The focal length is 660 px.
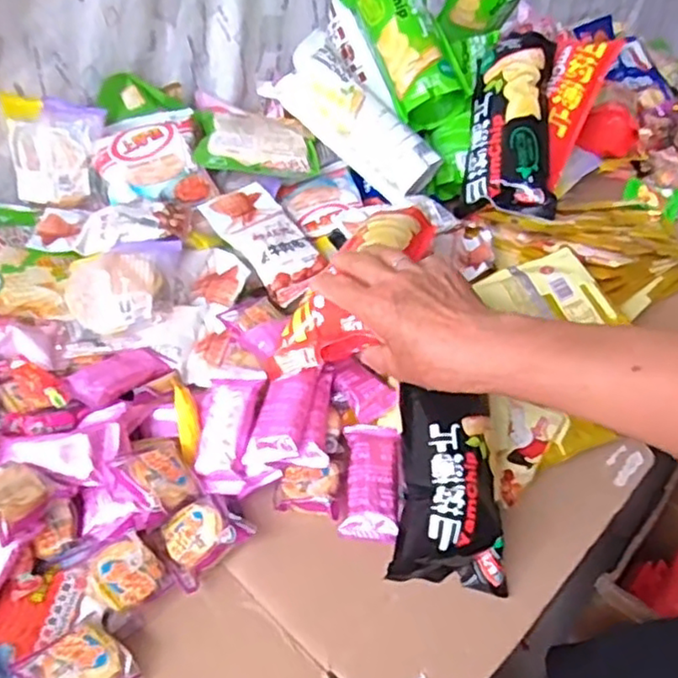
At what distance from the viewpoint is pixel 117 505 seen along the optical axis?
45.6 centimetres

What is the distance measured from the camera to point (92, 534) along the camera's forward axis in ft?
1.462

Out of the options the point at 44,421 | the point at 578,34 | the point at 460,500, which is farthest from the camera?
the point at 578,34

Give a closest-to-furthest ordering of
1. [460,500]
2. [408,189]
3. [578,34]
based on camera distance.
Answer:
[460,500]
[408,189]
[578,34]

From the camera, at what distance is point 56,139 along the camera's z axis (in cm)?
64.8

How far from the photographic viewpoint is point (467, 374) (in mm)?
395

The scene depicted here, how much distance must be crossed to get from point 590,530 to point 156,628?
1.049ft

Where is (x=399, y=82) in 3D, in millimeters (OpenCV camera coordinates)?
(68, -289, 745)

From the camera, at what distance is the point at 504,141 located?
2.301 feet

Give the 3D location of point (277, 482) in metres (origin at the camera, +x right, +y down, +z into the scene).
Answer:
(-0.045, 0.105, 0.485)

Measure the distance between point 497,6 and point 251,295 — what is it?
0.531 metres

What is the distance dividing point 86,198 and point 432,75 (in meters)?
0.392

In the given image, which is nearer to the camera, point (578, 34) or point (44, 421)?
point (44, 421)

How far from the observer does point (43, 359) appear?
53.9 centimetres

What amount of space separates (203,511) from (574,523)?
27.6 centimetres

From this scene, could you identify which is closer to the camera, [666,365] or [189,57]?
[666,365]

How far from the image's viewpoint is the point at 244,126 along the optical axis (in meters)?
0.716

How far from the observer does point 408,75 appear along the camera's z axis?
0.734m

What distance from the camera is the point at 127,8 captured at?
0.686 metres

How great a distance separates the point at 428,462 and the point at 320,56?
51.0cm

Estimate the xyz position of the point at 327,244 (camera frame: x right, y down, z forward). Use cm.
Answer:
(-1.2, -9.9, 69.0)

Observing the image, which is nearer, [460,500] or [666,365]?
[666,365]

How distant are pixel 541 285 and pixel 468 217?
0.151 meters
